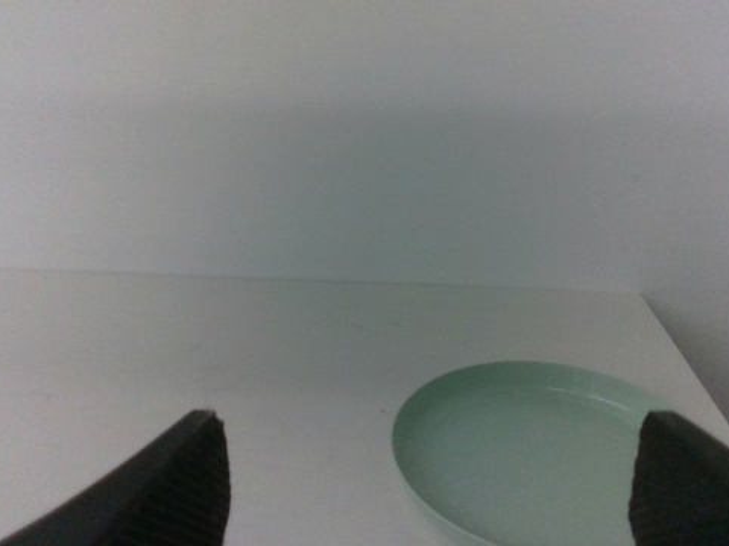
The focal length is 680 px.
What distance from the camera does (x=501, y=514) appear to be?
0.37 m

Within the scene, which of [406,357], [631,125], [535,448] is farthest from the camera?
[631,125]

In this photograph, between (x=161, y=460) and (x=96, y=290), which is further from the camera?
(x=96, y=290)

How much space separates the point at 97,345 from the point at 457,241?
1.064 ft

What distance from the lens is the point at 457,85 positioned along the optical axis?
23.23 inches

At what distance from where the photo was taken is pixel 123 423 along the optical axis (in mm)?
451

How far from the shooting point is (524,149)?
0.61 meters

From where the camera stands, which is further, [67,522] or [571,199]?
[571,199]

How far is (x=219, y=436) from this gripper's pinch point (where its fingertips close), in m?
0.04

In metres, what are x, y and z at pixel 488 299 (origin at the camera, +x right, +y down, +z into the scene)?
(0.116, 0.025, 0.639)

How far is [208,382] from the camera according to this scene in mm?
501

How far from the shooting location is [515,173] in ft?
2.01

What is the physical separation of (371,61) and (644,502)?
20.70 inches

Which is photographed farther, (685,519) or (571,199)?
(571,199)

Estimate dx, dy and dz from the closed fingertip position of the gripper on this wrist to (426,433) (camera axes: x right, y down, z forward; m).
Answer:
(0.028, 0.070, 0.321)

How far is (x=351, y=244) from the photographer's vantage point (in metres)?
0.66

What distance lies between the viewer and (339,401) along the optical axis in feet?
1.57

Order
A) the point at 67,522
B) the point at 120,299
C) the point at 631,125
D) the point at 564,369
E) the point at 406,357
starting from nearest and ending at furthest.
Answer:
1. the point at 67,522
2. the point at 564,369
3. the point at 406,357
4. the point at 631,125
5. the point at 120,299

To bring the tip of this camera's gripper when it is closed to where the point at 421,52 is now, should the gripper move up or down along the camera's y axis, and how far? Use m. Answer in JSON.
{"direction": "up", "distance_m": 0.220}

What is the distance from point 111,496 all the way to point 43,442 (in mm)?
382

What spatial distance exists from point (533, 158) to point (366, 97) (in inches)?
6.20

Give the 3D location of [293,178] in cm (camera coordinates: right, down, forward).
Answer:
(-6.5, -8.7, 63.5)

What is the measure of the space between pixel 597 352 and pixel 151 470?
19.62 inches

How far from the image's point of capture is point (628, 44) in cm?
56.6

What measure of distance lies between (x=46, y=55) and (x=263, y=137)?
199 mm

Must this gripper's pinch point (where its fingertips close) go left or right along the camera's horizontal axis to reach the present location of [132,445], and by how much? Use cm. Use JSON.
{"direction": "left", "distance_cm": 15.4}

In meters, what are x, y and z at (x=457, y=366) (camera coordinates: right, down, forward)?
(0.072, 0.072, 0.525)
